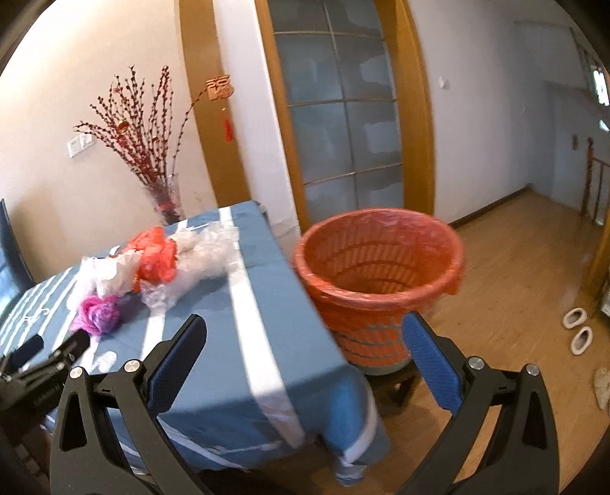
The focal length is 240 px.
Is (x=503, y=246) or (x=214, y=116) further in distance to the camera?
(x=503, y=246)

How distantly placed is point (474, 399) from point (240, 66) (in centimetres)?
117.9

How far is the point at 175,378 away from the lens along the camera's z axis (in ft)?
0.232

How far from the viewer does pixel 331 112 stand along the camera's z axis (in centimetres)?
130.9

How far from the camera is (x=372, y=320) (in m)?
0.281

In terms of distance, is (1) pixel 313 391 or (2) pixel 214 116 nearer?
(1) pixel 313 391

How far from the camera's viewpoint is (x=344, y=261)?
0.516m

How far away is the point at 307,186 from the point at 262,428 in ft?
4.650

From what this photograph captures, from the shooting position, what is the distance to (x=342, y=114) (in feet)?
4.397

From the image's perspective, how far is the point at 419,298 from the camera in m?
0.252

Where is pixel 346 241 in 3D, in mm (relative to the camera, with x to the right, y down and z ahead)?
(91, -13, 504)

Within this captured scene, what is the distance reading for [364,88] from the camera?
51.00 inches

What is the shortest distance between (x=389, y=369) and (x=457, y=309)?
0.929 m

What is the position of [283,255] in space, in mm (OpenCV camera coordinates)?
(-34, 12, 374)

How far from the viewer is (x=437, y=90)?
1164mm

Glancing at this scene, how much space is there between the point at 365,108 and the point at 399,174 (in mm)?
589

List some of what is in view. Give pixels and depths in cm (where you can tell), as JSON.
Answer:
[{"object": "orange trash basket", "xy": [377, 266], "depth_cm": 53.3}, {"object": "pink bag", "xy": [101, 314]}]

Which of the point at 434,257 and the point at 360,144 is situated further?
the point at 360,144
